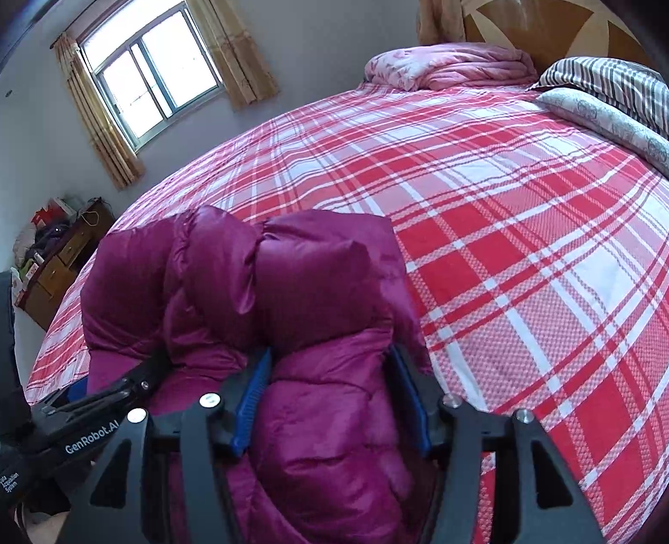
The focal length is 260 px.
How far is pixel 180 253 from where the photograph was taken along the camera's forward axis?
0.115 m

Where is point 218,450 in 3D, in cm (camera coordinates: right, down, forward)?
(-3.5, 5.3, 6.0)

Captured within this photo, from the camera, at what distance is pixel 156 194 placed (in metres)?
0.899

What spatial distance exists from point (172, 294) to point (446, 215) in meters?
0.204

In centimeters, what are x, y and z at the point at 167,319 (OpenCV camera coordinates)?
(-8.8, 2.4, 11.6)

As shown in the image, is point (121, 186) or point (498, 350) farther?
point (121, 186)

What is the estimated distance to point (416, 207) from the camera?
22.1 centimetres

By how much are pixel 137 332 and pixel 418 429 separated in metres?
0.168

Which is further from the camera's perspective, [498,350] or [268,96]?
[268,96]

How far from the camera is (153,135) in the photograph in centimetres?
164.7

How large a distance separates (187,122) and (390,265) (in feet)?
7.599

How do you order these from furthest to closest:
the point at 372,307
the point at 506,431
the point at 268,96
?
the point at 268,96 > the point at 372,307 > the point at 506,431

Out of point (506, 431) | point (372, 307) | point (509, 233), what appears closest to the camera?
point (506, 431)

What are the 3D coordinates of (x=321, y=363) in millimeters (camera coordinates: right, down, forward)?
(-5, 35, 98)

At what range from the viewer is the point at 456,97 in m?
0.477

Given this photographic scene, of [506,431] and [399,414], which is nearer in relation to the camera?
[506,431]

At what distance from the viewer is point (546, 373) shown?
0.303ft

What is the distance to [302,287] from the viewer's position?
10.6 cm

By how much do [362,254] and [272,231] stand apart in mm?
50

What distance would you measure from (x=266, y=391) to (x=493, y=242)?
17.4 cm

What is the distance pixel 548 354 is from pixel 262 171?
483mm

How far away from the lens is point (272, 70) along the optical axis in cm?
152.6

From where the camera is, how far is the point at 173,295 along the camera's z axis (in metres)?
0.115
